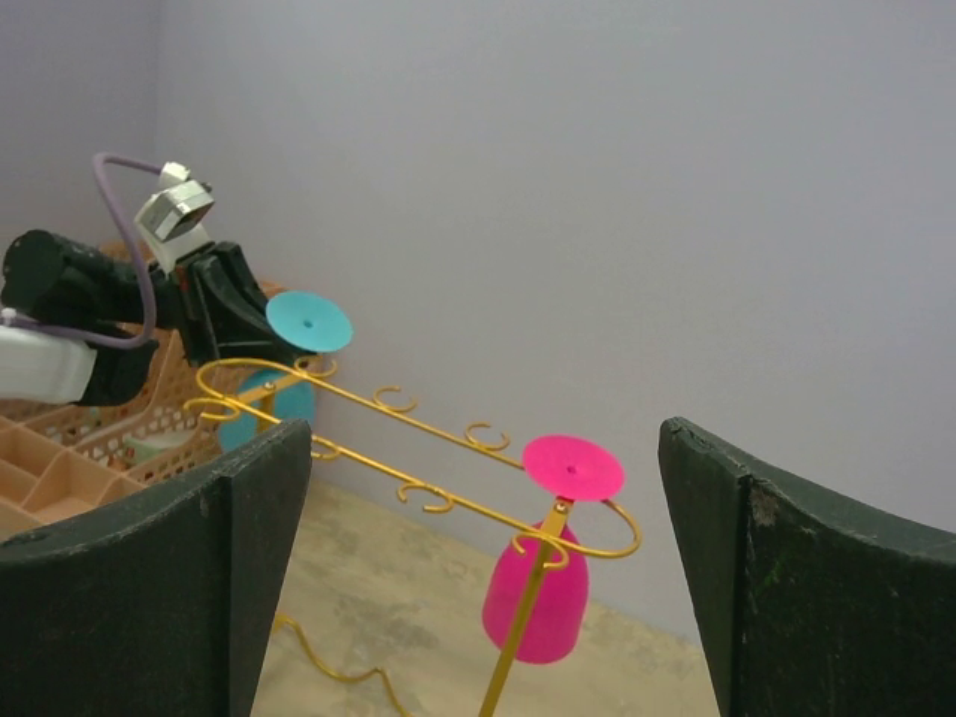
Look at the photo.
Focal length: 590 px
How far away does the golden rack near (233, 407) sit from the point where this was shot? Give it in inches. 15.7
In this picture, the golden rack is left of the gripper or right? left
